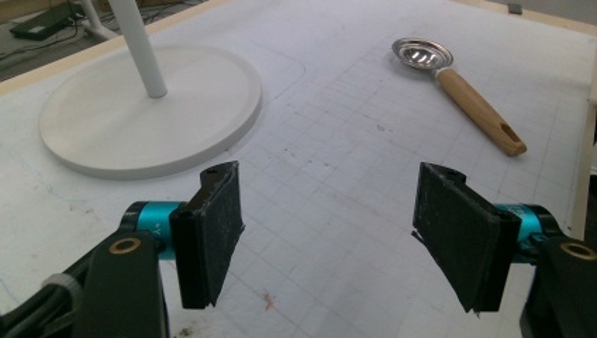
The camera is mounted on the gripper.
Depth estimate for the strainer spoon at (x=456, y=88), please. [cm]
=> 31.2
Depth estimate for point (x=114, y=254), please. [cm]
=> 6.3
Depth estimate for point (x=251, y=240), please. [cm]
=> 21.4
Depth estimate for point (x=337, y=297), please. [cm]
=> 18.9
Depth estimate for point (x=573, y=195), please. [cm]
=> 24.5
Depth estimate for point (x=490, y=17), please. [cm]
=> 47.1
